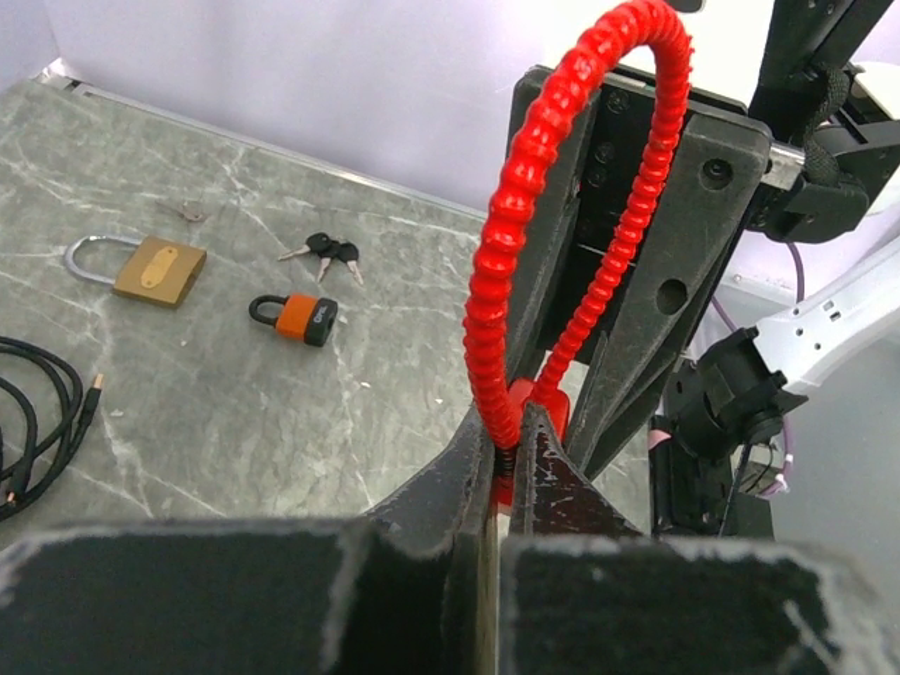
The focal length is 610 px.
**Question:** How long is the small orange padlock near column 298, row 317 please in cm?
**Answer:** 7.7 cm

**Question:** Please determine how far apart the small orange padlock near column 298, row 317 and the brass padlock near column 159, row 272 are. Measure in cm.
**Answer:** 12.3 cm

